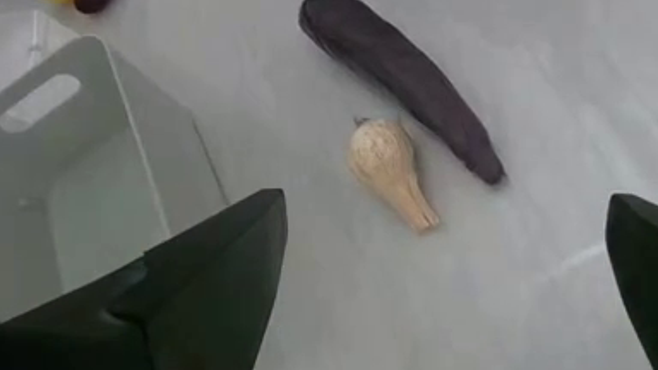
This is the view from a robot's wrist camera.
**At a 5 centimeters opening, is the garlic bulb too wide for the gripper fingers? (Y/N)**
N

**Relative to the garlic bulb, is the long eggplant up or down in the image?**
Up

